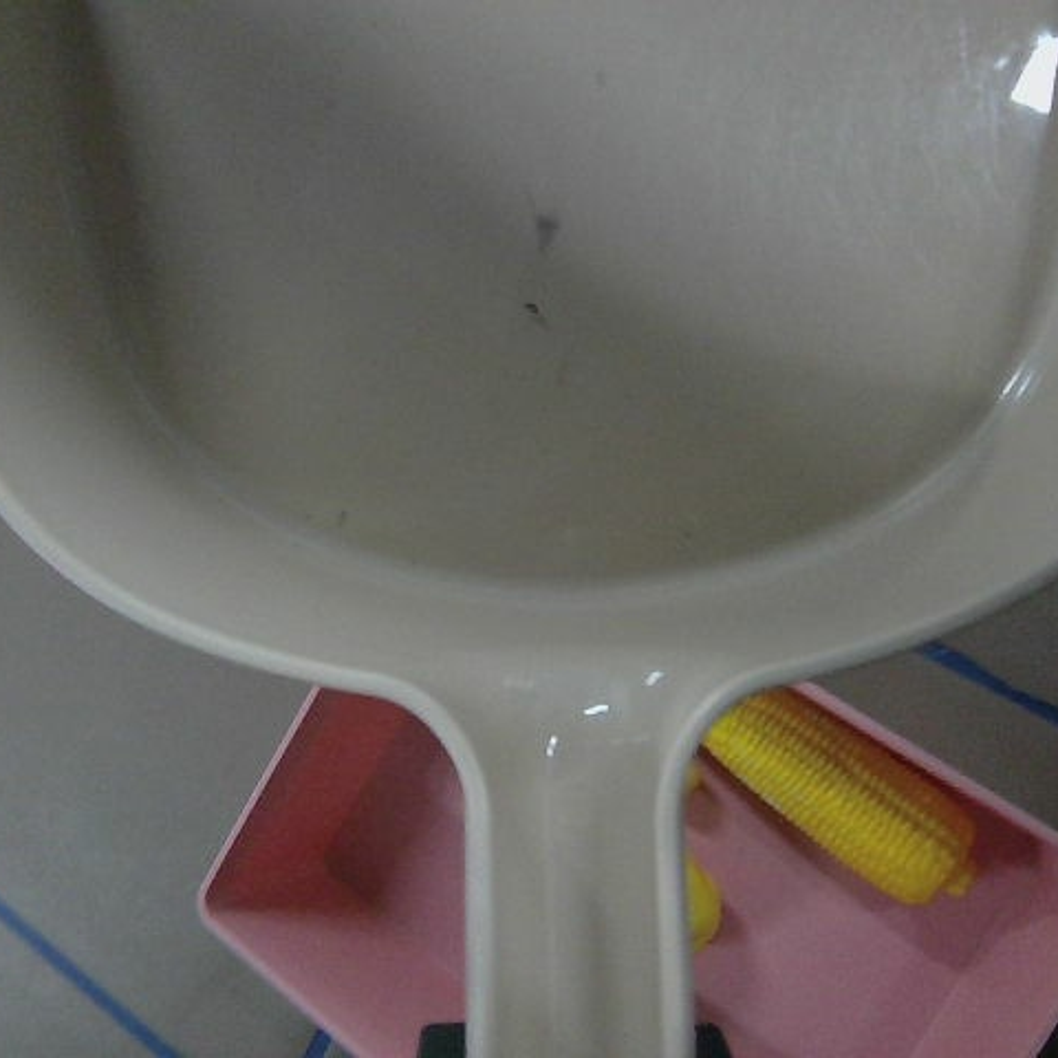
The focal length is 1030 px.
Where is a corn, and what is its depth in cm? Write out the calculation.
Location: (869, 810)
Edge pixels: (815, 841), (882, 748)
Size in pixels = √((882 − 815)² + (841 − 748)²) = 115 px
Real size ≈ 5.1 cm
Depth = focal length × real size ÷ size in pixels = 1030 × 5.1 ÷ 115 = 45.7 cm
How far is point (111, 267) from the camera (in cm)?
21.0
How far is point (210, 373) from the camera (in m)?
0.21
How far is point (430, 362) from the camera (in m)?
0.20
